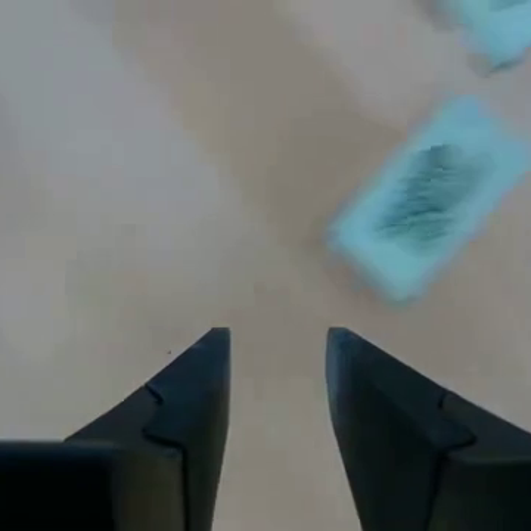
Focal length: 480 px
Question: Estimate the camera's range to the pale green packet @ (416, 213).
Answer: roughly 15.2cm

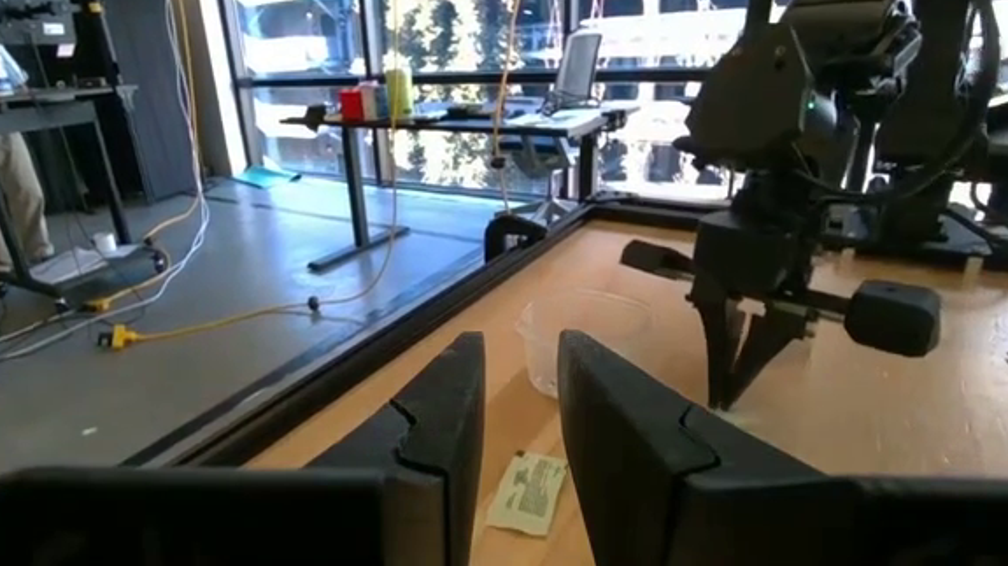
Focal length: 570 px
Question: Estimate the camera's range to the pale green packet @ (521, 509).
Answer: roughly 31.2cm

